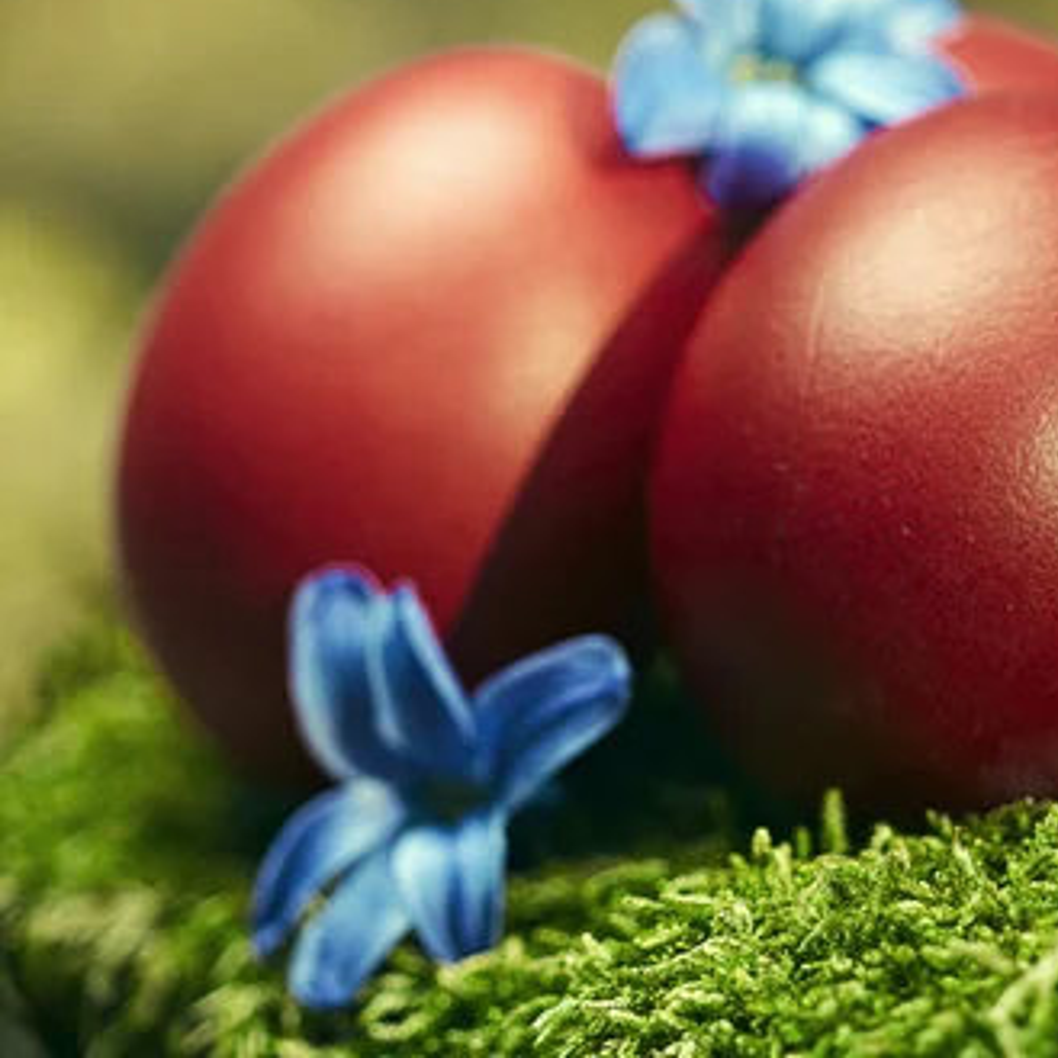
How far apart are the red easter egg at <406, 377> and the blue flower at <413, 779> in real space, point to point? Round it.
roughly 3 cm

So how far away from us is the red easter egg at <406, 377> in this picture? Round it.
roughly 23 cm

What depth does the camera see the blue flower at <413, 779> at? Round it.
roughly 23 cm

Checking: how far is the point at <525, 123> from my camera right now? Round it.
roughly 24 cm

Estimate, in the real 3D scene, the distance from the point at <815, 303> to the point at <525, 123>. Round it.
roughly 3 cm

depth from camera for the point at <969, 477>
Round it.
roughly 21 cm

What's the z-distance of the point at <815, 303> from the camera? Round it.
roughly 22 cm

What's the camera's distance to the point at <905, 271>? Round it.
roughly 22 cm

